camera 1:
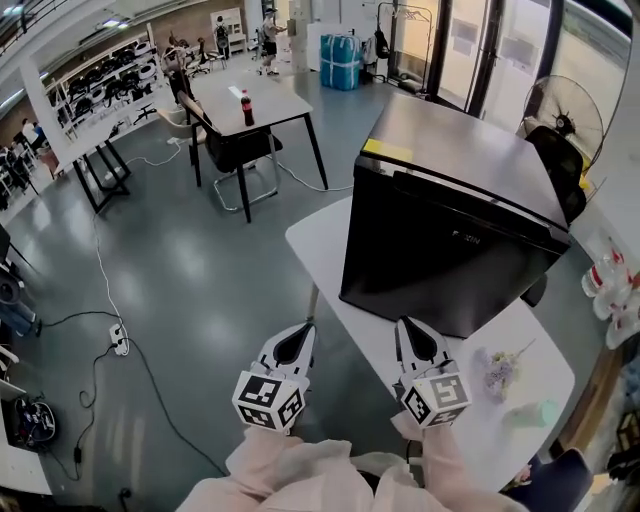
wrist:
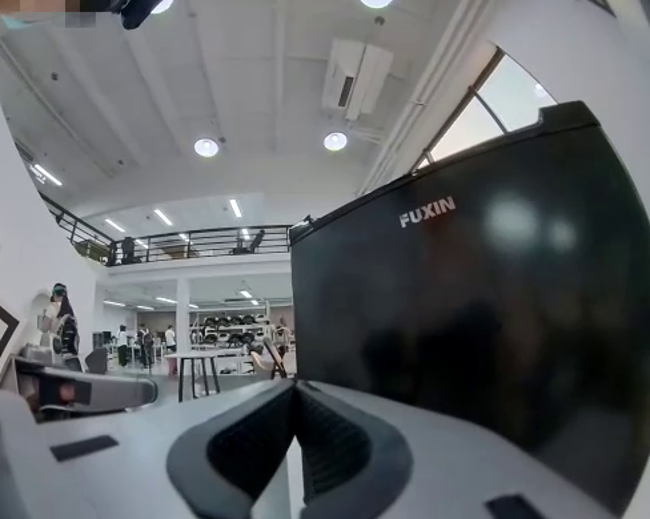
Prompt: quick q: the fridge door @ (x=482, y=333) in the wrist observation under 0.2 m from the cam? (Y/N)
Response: Y

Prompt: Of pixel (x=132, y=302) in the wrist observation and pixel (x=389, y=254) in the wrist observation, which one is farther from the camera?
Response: pixel (x=132, y=302) in the wrist observation

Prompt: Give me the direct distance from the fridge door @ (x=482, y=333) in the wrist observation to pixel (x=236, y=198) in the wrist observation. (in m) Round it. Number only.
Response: 6.8

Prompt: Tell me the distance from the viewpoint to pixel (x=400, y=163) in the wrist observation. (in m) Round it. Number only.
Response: 4.6

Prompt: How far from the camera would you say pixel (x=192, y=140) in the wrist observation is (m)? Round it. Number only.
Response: 4.5

